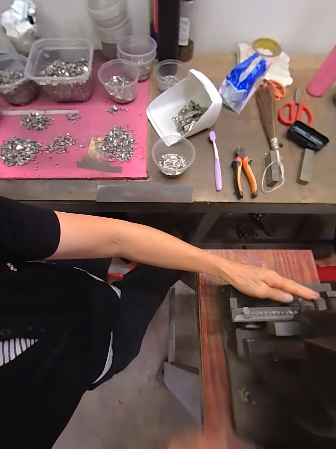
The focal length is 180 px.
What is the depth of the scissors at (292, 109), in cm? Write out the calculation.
Edges: (298, 87), (298, 120)
Physical span across the view ≈ 10.6 cm
Span in the image = 120 − 87 = 33 px
Distance from the camera = focal length × physical span ÷ span in the image = 180 × 10.6 ÷ 33 = 57.8 cm
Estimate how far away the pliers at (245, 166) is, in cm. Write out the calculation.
Edges: (237, 147), (242, 197)
Physical span across the view ≈ 13.6 cm
Span in the image = √((242 − 237)² + (197 − 147)²) = 50 px
Distance from the camera = focal length × physical span ÷ span in the image = 180 × 13.6 ÷ 50 = 49.0 cm
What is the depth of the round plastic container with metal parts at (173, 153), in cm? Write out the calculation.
Edges: (151, 156), (195, 156)
Physical span across the view ≈ 11.8 cm
Span in the image = 195 − 151 = 44 px
Distance from the camera = focal length × physical span ÷ span in the image = 180 × 11.8 ÷ 44 = 48.3 cm
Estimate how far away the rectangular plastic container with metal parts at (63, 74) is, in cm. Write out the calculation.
Edges: (25, 70), (93, 70)
Physical span across the view ≈ 20.2 cm
Span in the image = 93 − 25 = 68 px
Distance from the camera = focal length × physical span ÷ span in the image = 180 × 20.2 ÷ 68 = 53.5 cm
